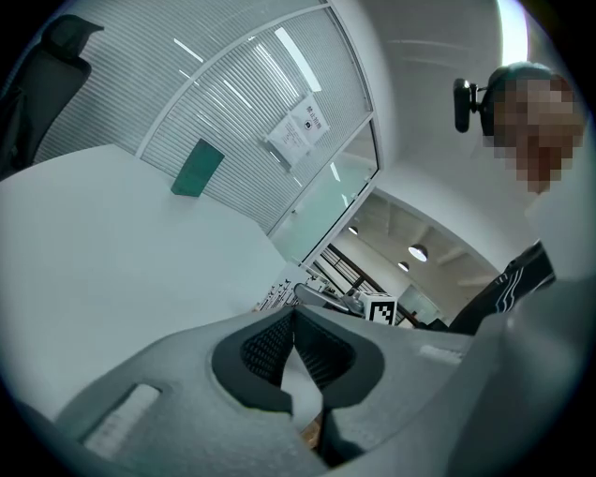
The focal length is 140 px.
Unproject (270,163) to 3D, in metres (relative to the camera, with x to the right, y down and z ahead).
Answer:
(-0.193, -0.527, 0.912)

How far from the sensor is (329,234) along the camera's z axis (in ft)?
6.700

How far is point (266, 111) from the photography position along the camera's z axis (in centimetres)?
66.9

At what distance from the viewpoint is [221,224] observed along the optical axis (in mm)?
601

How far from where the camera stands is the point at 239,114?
60.5 centimetres

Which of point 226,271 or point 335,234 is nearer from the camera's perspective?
point 226,271

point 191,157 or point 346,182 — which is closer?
point 191,157

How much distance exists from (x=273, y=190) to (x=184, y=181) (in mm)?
663

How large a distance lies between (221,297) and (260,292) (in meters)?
0.137

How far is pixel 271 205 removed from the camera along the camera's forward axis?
1138mm

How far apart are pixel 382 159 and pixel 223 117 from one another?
6.540 feet

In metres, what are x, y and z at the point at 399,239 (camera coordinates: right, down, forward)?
(3.639, 0.045, 4.462)

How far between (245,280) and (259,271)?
104 millimetres

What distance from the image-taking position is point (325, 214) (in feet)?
6.748

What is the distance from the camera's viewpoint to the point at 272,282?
513mm

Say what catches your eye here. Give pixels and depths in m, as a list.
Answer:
- green block (197,167): 0.496 m

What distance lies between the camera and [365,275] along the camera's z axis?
6.303ft

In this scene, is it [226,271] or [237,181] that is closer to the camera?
[226,271]
